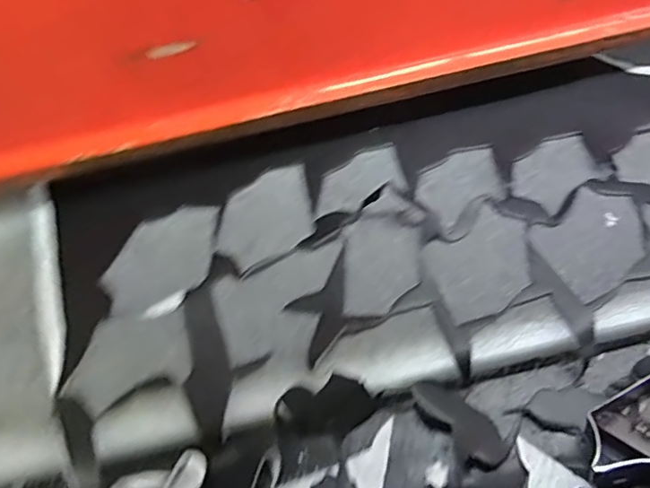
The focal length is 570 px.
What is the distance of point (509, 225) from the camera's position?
1.930ft

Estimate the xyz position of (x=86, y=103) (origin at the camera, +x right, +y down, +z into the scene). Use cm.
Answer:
(-26.2, -15.6, 68.2)

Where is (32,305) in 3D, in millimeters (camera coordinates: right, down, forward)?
(-303, 66, 647)

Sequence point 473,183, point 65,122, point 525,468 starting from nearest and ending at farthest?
point 525,468 → point 473,183 → point 65,122

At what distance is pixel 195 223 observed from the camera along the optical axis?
0.667 meters

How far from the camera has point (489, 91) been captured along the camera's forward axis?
2.317 feet

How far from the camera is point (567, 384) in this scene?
51.6 cm

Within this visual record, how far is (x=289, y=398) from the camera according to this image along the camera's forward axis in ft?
1.752

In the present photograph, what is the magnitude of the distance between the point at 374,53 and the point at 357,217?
0.191 metres

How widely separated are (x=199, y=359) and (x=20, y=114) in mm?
342

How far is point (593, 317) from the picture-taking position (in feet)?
1.672

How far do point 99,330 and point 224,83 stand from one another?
309 millimetres

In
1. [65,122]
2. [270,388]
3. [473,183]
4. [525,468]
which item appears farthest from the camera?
[65,122]

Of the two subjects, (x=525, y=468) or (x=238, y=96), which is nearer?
(x=525, y=468)

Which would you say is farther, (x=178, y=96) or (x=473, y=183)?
(x=178, y=96)

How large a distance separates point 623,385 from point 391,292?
24.1cm

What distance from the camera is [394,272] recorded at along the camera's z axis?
58.5 cm

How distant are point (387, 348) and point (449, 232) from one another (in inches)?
5.69

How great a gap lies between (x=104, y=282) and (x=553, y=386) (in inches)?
18.87

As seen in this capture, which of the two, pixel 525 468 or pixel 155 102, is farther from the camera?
pixel 155 102

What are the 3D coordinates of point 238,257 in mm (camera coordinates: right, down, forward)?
(-90, 15, 632)

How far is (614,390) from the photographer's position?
0.501 meters

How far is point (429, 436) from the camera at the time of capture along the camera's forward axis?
0.524 meters
